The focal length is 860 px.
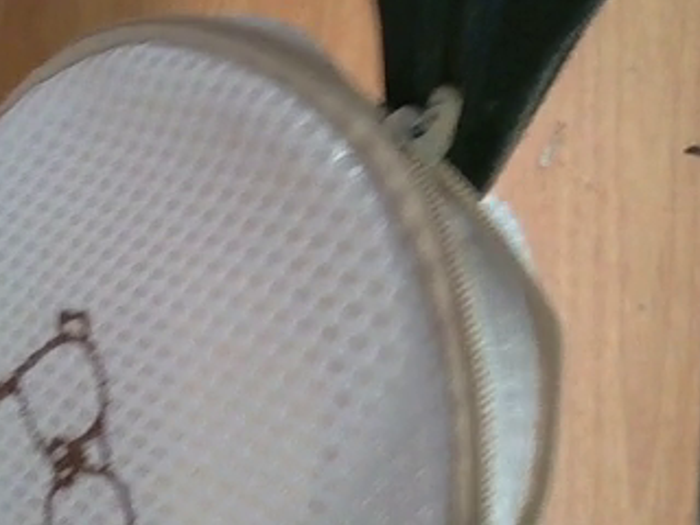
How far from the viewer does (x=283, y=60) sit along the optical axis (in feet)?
0.49

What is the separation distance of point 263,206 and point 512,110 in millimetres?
43

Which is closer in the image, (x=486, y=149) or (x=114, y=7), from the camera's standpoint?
(x=486, y=149)

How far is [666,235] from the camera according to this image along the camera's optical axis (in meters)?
0.31

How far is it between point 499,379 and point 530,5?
0.171 feet

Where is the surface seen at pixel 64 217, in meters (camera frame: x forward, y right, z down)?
(0.165, -0.057, -0.009)

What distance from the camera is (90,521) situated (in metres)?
0.15

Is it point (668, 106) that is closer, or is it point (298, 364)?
point (298, 364)

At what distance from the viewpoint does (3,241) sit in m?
0.17

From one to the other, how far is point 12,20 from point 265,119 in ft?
0.57

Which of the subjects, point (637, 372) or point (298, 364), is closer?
point (298, 364)

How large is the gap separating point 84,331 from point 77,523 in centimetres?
3.6

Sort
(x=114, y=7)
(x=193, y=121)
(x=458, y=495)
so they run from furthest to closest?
(x=114, y=7), (x=193, y=121), (x=458, y=495)

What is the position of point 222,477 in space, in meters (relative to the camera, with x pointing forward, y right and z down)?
(0.140, -0.021, 0.036)

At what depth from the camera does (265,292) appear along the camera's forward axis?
0.14 metres

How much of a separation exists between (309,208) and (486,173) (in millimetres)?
28

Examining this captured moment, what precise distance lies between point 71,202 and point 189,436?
0.05 metres

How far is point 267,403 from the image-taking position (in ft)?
0.46

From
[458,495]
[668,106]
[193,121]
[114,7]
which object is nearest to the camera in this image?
[458,495]

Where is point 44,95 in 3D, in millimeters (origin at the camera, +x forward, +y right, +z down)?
(176, -65, -36)

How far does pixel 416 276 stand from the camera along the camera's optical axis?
0.431ft

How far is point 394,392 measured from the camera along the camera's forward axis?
0.13 m

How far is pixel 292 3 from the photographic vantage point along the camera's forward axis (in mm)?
298
